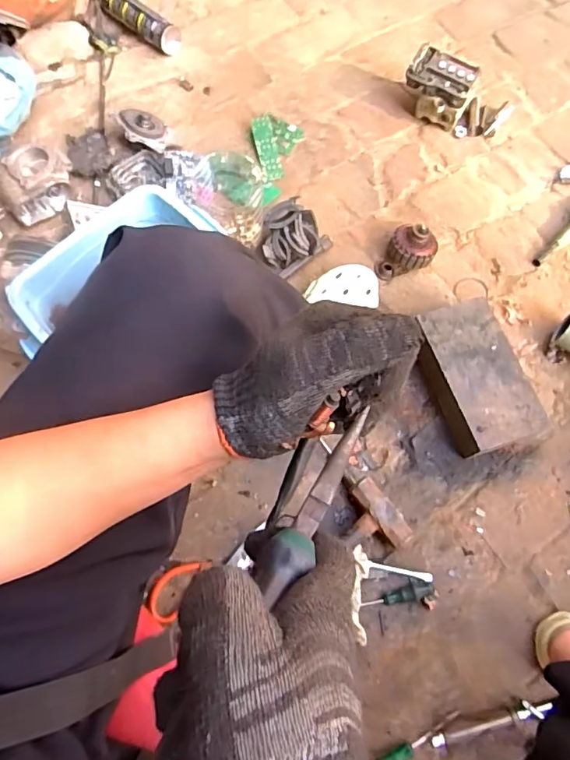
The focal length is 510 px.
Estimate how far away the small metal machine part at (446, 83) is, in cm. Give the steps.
Edge pixels: (406, 69), (473, 99)
True span ≈ 13.2 cm
Span in pixels = √((473 − 406)² + (99 − 69)²) = 73 px
Distance = focal length × true span ÷ span in pixels = 510 × 13.2 ÷ 73 = 92.2 cm
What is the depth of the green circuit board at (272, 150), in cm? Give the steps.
Edge pixels: (269, 114), (269, 182)
True span ≈ 12.4 cm
Span in pixels = 182 − 114 = 68 px
Distance = focal length × true span ÷ span in pixels = 510 × 12.4 ÷ 68 = 93.0 cm
